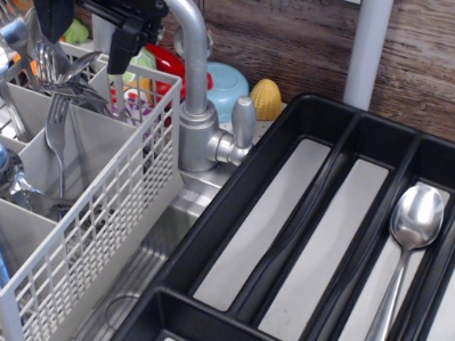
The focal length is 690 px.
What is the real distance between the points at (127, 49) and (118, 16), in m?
0.022
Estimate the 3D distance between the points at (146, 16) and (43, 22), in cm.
7.6
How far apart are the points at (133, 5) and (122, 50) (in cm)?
3.6
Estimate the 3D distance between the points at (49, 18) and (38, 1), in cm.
1.4
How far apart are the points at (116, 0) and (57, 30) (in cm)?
7.5
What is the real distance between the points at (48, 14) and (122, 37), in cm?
5.7
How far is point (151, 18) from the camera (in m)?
0.455
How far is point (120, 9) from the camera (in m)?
0.448
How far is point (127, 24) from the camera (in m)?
0.438
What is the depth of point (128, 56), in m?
0.458
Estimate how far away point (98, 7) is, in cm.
44.8
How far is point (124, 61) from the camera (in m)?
0.462
